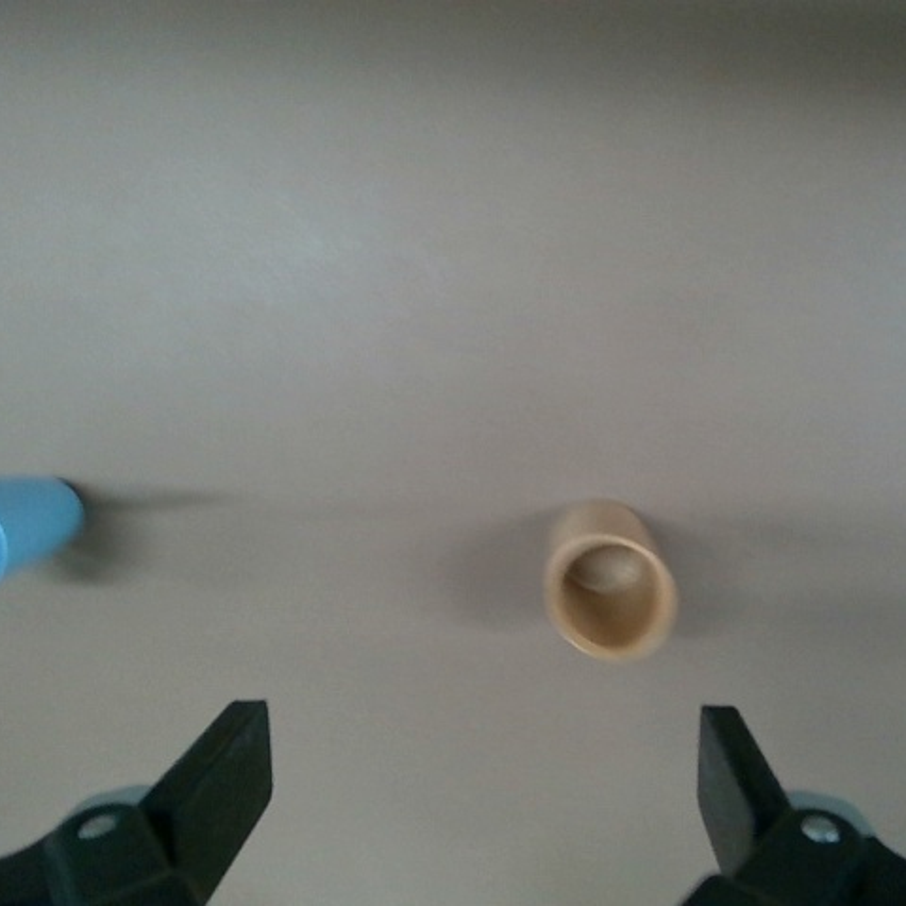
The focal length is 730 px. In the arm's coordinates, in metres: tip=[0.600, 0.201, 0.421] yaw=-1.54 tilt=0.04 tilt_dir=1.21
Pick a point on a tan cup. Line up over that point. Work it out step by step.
Tan cup: pixel (608, 586)
Spot straight below the gripper: (543, 478)
Error right in the picture ~ 0.050 m
Error up in the picture ~ -0.084 m
Picture right, in the arm's axes = (cos(yaw), sin(yaw)) = (cos(-1.54), sin(-1.54)) = (0.031, -1.000)
Picture up, in the arm's axes = (-sin(yaw), cos(yaw)) = (1.000, 0.031)
Move = error right * picture right + error up * picture up = 0.050 * (0.031, -1.000) + (-0.084) * (1.000, 0.031) = (-0.082, -0.053) m
Goal = tip + move = (0.600, 0.201) + (-0.082, -0.053) = (0.518, 0.148) m
Distance to move = sqrt((-0.082)**2 + (-0.053)**2) = 0.098 m
Lined up already (within 0.02 m)? 0.098 >= 0.02, so no
